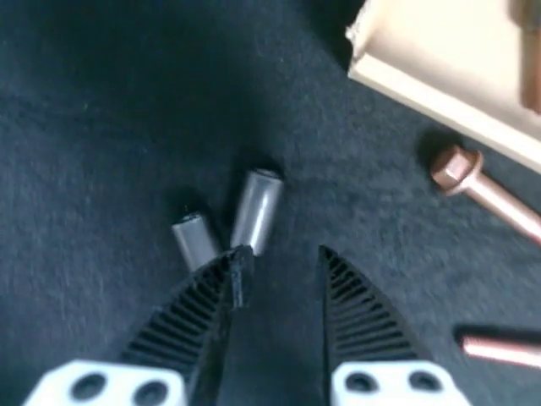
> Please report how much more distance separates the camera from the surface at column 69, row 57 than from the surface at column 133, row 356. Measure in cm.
8.9 cm
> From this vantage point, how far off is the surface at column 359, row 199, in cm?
17.3 cm
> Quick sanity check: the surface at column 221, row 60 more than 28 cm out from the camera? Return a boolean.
False
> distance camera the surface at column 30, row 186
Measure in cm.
19.1 cm
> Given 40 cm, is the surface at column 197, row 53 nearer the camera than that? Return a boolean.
True
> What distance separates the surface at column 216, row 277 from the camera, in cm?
11.4 cm
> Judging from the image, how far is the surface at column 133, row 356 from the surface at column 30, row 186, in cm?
14.4 cm
